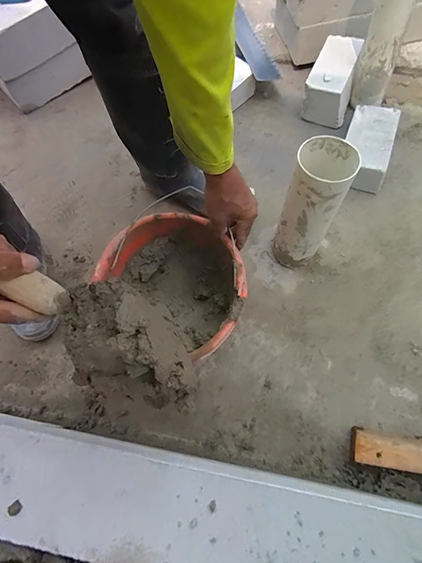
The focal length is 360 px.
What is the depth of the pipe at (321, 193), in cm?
62.2
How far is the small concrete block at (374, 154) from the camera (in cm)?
81.5
